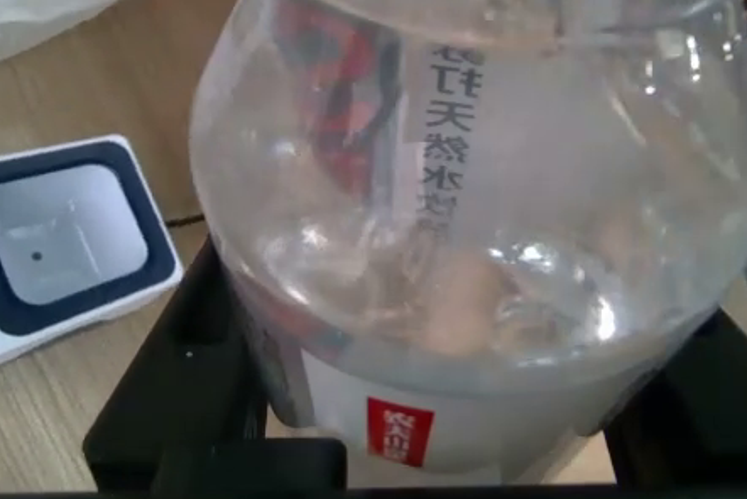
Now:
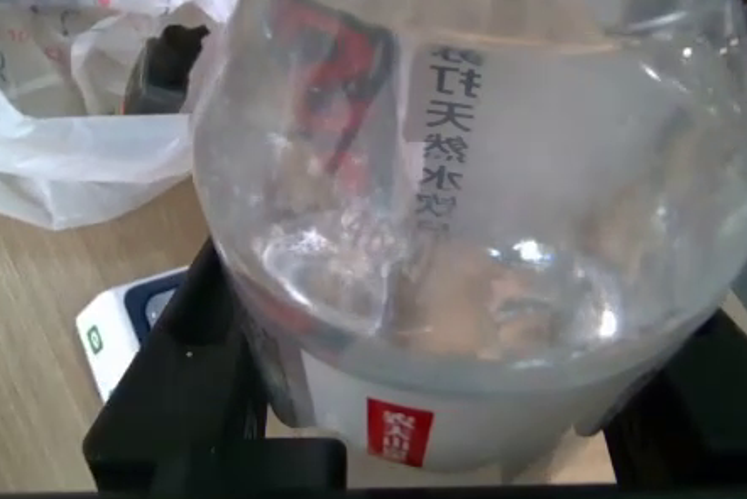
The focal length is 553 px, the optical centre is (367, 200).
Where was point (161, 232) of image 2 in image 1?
[21, 101]
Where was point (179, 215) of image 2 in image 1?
[50, 81]
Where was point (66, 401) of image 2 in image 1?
out of view
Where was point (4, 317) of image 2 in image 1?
out of view
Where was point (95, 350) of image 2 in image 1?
out of view
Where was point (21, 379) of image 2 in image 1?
out of view
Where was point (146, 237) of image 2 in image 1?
out of view
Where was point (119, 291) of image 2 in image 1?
out of view
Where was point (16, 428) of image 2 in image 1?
out of view
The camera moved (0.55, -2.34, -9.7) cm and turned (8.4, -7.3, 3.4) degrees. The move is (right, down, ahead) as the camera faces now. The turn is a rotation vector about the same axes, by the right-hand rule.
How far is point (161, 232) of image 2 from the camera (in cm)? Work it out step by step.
Same point in image 1: (21, 101)
Lens distortion: small
Corrected for the turn = (21, 101) rotated by (-8.4, 7.3, -3.4) degrees = (113, 204)
Disparity in x = 113 - 161 = -48 px
Pixels from centre = 113 - 367 = -254 px
Depth = (focal length * move right - pixels from centre * move ahead) / disparity = (553 * 0.55 - (-254) * (-9.7)) / (-48) = (304.15 - 2463.8) / (-48) = -2159.65 / (-48) = 45.0 cm
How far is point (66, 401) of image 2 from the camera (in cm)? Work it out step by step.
Same point in image 1: out of view, so can't triangulate
Estimated depth: about 34.7 cm
